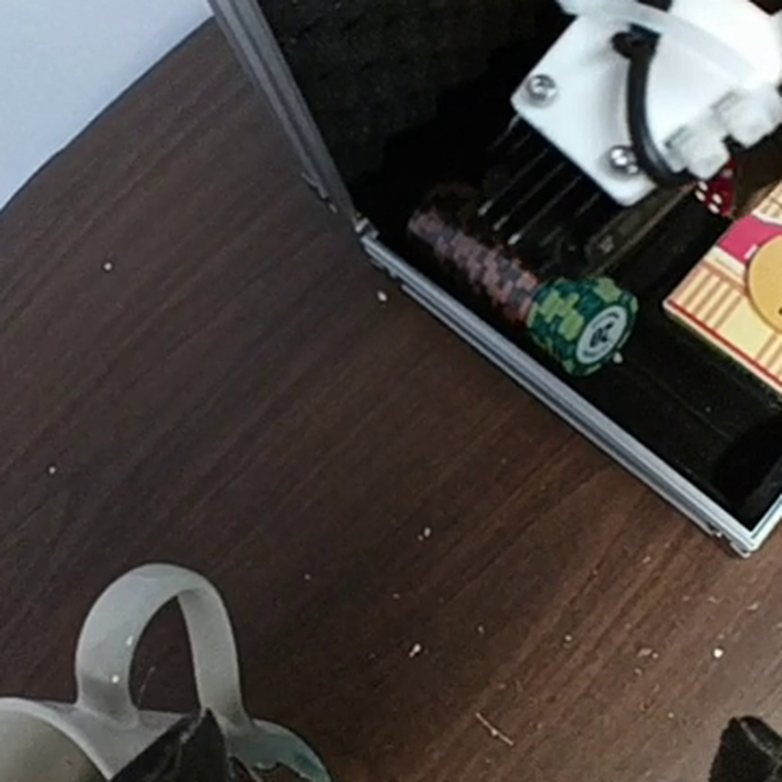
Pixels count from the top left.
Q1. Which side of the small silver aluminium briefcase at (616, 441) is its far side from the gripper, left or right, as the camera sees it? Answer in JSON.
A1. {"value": "right"}

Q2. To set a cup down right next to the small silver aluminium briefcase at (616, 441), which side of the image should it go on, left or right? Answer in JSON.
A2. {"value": "right"}

